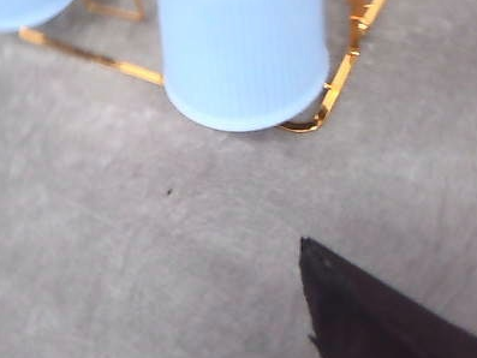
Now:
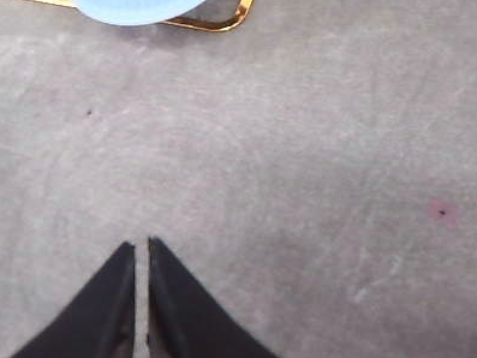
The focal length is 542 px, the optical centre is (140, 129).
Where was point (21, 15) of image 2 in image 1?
[112, 84]
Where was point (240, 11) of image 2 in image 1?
[319, 116]
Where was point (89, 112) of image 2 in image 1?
[169, 191]
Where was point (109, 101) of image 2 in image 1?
[189, 184]
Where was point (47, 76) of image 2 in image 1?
[133, 150]
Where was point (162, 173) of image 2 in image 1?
[234, 264]
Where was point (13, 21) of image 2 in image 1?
[105, 89]
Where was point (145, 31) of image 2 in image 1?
hidden
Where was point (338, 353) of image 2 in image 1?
out of view
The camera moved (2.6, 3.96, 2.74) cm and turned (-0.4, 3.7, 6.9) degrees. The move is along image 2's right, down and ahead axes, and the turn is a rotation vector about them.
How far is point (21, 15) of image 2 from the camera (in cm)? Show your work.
Match in image 1: (112, 84)
Lens distortion: small
Without the rotation = (112, 84) rotated by (0.4, -3.7, -6.9) degrees = (71, 86)
Shift in y = 86 − 15 = 71 px
Pixels from centre = 86 − 129 = -43 px
Depth = (focal length × move down − pixels from centre × move ahead) / shift = (542 × 3.96 − (-43) × 2.74) / 71 = (2146.32 − (-117.82)) / 71 = 2264.14 / 71 = 31.9 cm
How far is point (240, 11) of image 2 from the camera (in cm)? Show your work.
Match in image 1: (319, 116)
Lens distortion: small
Without the rotation = (319, 116) rotated by (0.4, -3.7, -6.9) degrees = (278, 94)
Shift in y = 94 − 11 = 83 px
Pixels from centre = 94 − 129 = -35 px
Depth = (focal length × move down − pixels from centre × move ahead) / shift = (542 × 3.96 − (-35) × 2.74) / 83 = (2146.32 − (-95.9)) / 83 = 2242.22 / 83 = 27.0 cm
